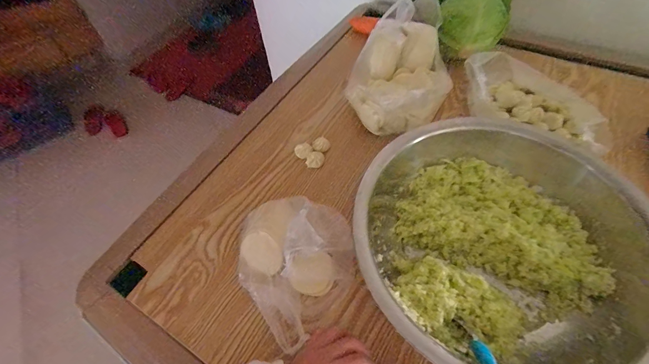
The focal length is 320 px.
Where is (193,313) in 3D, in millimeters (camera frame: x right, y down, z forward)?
(-173, 174, 416)

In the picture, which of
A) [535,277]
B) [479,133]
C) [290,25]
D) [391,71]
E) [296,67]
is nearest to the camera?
[535,277]

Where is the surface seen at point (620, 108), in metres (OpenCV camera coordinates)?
(0.529, -0.131, 0.563)

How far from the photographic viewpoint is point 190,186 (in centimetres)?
53.8

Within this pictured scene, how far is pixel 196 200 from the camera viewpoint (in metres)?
0.522

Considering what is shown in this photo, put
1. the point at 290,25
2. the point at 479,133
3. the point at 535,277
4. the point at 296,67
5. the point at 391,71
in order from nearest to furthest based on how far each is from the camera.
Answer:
the point at 535,277, the point at 479,133, the point at 391,71, the point at 296,67, the point at 290,25

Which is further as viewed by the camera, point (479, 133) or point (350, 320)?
point (479, 133)

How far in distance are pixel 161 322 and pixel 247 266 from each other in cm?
13.6

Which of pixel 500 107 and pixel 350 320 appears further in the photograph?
pixel 500 107

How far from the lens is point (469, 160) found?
47.2cm

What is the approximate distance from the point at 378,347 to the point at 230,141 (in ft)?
1.396

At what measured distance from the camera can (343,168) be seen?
54.4 centimetres

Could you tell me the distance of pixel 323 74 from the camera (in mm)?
700

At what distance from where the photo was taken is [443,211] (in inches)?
16.72

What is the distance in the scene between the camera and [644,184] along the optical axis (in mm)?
473

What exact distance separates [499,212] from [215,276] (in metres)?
0.396

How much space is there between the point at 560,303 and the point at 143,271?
0.552 meters

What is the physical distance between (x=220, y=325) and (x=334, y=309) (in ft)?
0.484

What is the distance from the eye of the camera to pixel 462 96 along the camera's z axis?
2.017ft

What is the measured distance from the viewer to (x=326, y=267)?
405mm

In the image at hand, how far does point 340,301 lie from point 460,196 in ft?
0.741

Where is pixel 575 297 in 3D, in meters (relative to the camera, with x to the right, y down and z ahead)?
(0.297, 0.137, 0.373)

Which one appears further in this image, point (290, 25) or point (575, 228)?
point (290, 25)
